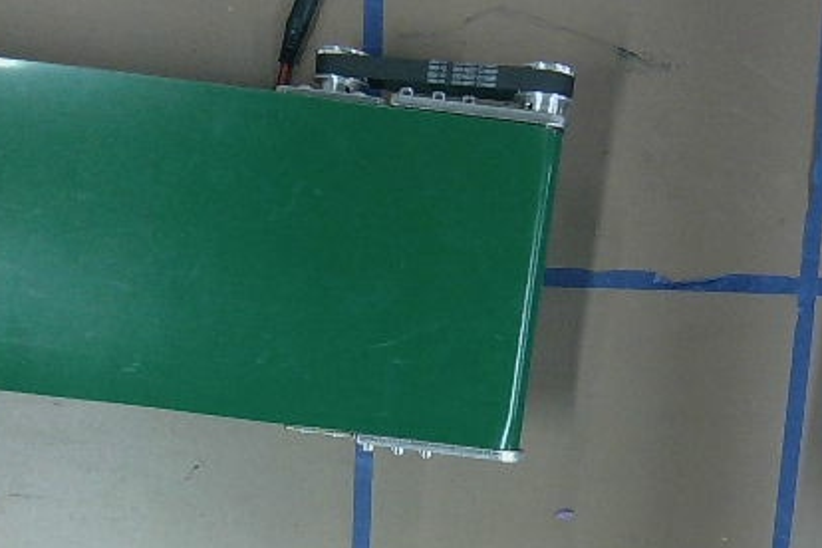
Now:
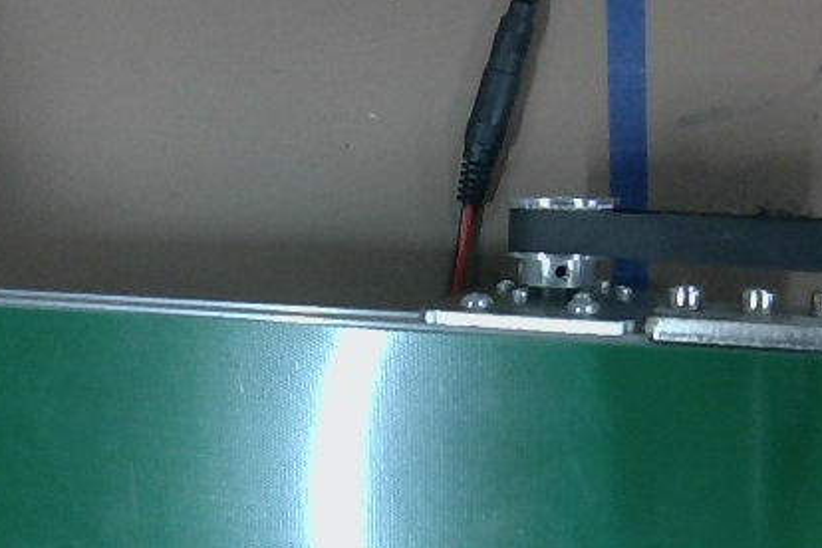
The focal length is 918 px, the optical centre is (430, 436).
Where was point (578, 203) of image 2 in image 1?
[354, 52]
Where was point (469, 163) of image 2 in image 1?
[288, 39]
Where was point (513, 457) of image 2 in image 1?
[322, 163]
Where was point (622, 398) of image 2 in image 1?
[377, 134]
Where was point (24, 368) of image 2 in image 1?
[20, 102]
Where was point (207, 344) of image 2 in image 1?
[151, 94]
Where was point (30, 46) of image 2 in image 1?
out of view
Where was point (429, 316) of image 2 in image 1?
[282, 89]
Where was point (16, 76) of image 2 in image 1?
out of view
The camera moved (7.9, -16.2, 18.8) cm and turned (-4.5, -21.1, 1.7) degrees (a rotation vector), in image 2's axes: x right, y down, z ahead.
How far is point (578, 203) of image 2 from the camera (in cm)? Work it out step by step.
In image 1: (354, 52)
Lens distortion: small
With the camera's turn undone = (354, 52) rotated by (4.5, 21.1, -1.7) degrees = (690, -55)
Parallax in y = -55 - 203 = -258 px
Pixels from centre = -55 - 436 = -491 px
Depth = (focal length * move down - pixels from centre * move ahead) / parallax = (918 * (-16.2) - (-491) * 18.8) / (-258) = (-14871.6 - (-9230.8)) / (-258) = -5640.8 / (-258) = 21.9 cm
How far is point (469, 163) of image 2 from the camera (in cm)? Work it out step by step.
In image 1: (288, 39)
Lens distortion: small
With the camera's turn undone = (288, 39) rotated by (4.5, 21.1, -1.7) degrees = (618, -55)
Parallax in y = -55 - 163 = -218 px
Pixels from centre = -55 - 436 = -491 px
Depth = (focal length * move down - pixels from centre * move ahead) / parallax = (918 * (-16.2) - (-491) * 18.8) / (-218) = (-14871.6 - (-9230.8)) / (-218) = -5640.8 / (-218) = 25.9 cm
